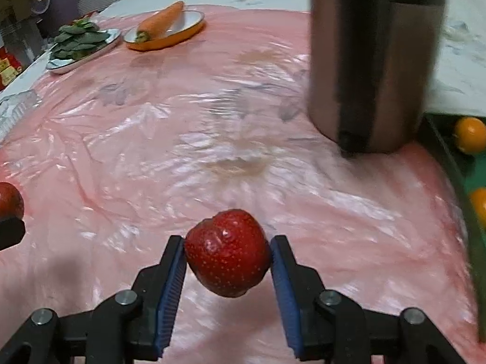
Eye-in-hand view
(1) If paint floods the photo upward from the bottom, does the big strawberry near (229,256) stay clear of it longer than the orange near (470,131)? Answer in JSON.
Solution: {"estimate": "no"}
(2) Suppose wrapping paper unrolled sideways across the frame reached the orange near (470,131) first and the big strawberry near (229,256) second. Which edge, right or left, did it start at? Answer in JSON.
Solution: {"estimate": "right"}
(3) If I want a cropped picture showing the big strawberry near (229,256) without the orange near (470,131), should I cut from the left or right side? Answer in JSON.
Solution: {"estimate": "right"}
